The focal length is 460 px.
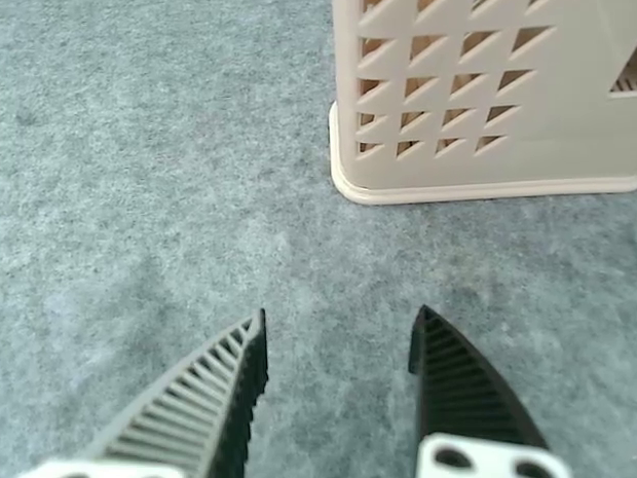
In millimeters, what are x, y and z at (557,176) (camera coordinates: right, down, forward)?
(103, -27, 201)

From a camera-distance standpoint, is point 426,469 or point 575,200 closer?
point 426,469

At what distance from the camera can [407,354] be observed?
0.174m

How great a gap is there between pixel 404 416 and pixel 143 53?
244 mm

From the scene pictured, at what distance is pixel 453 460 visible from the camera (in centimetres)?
7.5

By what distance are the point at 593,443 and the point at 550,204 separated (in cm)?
9.7

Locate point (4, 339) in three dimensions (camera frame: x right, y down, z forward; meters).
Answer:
(-0.128, 0.041, 0.188)

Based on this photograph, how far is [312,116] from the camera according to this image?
23.9 cm

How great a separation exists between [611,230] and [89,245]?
225 millimetres

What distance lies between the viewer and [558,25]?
0.449 ft

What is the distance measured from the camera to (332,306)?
18.6 centimetres

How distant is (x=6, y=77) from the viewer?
0.897 ft

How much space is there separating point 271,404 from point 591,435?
110 mm

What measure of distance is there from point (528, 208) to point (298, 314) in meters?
0.110

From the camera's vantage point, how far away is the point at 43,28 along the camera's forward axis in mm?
296

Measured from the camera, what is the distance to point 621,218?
0.197 meters

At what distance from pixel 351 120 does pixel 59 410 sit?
153mm

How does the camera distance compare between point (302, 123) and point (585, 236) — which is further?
point (302, 123)

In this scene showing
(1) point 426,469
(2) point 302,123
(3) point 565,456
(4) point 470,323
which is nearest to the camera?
(1) point 426,469

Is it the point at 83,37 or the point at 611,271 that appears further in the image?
the point at 83,37

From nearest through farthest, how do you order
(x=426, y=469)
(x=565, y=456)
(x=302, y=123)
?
(x=426, y=469) → (x=565, y=456) → (x=302, y=123)

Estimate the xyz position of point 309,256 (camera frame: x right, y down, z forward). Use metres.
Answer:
(-0.004, 0.007, 0.198)

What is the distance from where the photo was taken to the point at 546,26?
0.451ft
